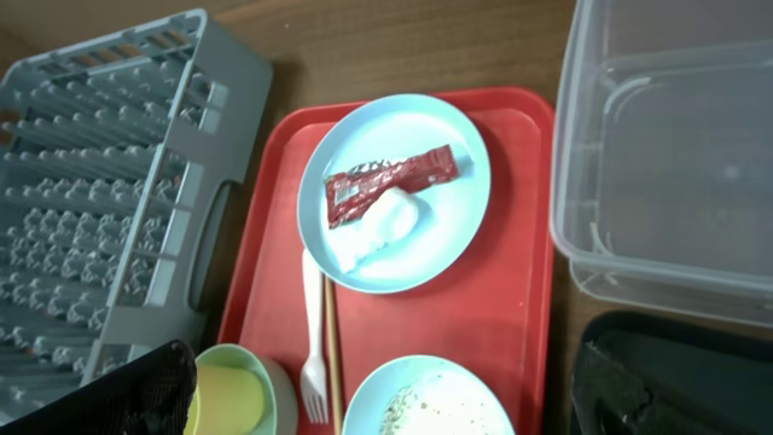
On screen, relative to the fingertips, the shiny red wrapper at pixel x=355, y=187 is higher.
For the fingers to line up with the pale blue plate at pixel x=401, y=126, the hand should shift 1.6 centimetres right.
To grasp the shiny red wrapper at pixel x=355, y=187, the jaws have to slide left.
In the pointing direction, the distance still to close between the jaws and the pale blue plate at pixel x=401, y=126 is 29.5 centimetres.
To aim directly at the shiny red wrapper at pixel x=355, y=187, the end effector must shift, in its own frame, down.
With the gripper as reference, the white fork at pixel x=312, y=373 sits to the left.
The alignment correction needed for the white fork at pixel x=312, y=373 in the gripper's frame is 6.2 centimetres left and 19.3 centimetres down.
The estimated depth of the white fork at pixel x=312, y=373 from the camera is 33.8 centimetres.
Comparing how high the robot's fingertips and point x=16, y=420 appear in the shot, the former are higher.
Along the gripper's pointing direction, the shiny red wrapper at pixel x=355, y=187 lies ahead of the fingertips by 27.2 centimetres.
